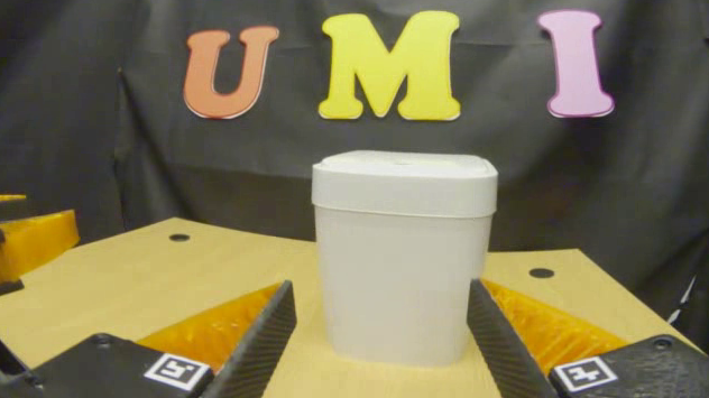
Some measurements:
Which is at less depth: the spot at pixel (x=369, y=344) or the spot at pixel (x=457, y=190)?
The spot at pixel (x=457, y=190).
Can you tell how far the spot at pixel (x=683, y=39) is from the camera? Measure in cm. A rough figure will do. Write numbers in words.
Fifty-three centimetres.
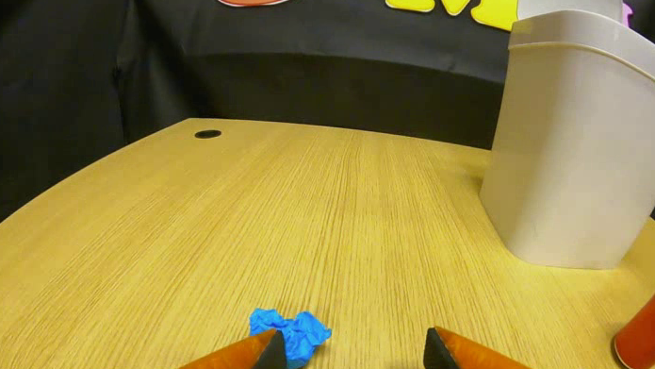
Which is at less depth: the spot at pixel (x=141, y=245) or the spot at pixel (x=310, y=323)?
The spot at pixel (x=310, y=323).
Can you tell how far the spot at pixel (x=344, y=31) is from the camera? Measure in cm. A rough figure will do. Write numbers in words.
Fifty-nine centimetres.
